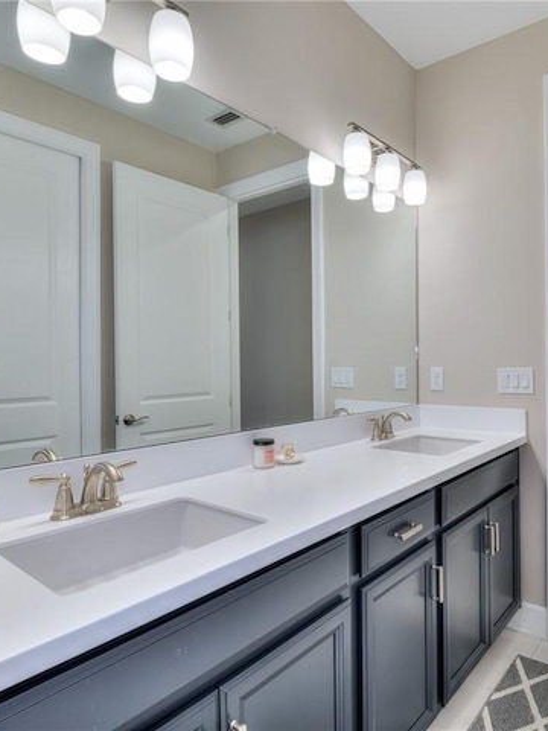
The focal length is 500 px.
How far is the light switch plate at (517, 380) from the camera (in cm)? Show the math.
Opposite edges: (496, 380), (533, 380)
True span: about 16.0 cm
Span in pixels = 533 - 496 = 37 px
Depth = focal length * true span / span in pixels = 500 * 16.0 / 37 = 216.2 cm
